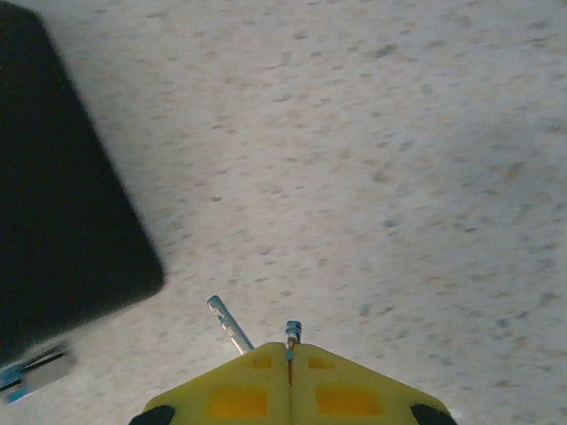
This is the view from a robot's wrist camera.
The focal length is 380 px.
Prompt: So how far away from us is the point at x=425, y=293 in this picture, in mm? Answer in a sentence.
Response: In this image, the depth of the point at x=425, y=293 is roughly 139 mm.

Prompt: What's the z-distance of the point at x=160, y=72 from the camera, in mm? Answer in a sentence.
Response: From the look of it, the point at x=160, y=72 is 180 mm from the camera.

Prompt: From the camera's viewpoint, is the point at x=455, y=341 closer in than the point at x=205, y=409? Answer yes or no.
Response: no

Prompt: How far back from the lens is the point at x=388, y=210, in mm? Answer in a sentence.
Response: From the look of it, the point at x=388, y=210 is 141 mm from the camera.

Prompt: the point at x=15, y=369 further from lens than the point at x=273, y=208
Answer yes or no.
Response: yes

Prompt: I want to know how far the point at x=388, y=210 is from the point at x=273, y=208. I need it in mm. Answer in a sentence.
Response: The direct distance between the point at x=388, y=210 and the point at x=273, y=208 works out to 48 mm.

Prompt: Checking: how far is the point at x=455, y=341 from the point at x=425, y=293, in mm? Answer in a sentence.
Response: In the real scene, the point at x=455, y=341 and the point at x=425, y=293 are separated by 20 mm, point to point.

